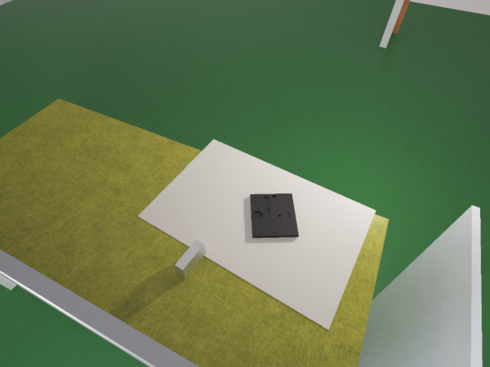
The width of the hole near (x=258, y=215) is 32 mm.
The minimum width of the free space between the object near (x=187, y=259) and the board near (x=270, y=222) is 150 mm.
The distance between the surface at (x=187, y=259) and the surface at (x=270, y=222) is 291 mm.
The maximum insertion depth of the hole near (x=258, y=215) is 5 mm.
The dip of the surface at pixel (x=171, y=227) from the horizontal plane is 0 deg.
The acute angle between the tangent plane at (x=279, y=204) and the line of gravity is 90 deg.
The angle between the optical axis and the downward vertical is 39 deg.
